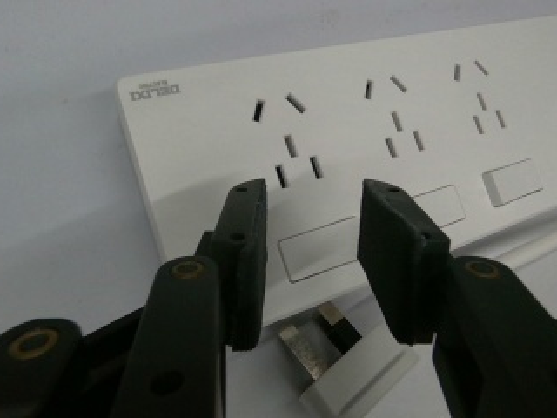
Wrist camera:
The surface at (282, 270) appears at a camera distance of 119 mm.
Seen from the camera, the surface at (275, 345) lies at a depth of 138 mm.
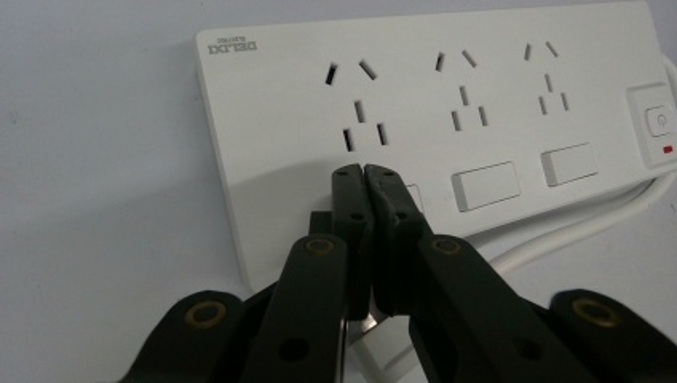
The surface at (574, 190) appears at a camera distance of 146 mm.
Seen from the camera, the surface at (24, 23) lies at a depth of 116 mm.
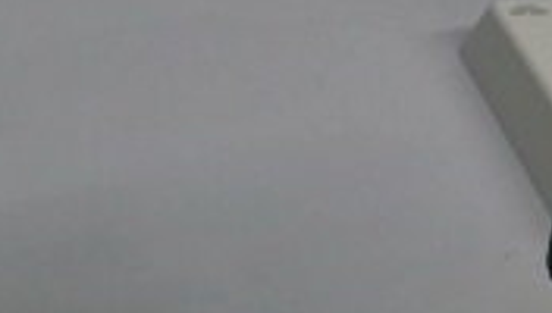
The surface at (277, 251) appears at a camera distance of 194 mm.
Seen from the camera, the surface at (76, 223) lies at a depth of 184 mm.
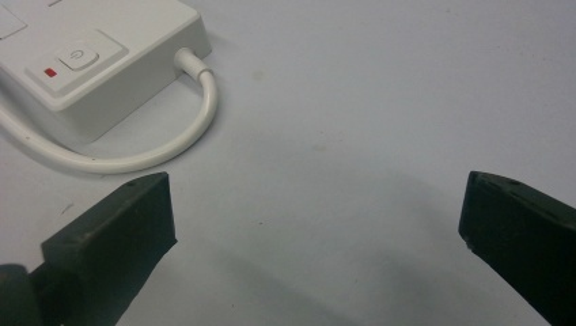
The surface at (212, 269) appears at a camera distance of 113 mm.
Seen from the camera, the surface at (141, 292) lies at a depth of 108 mm.
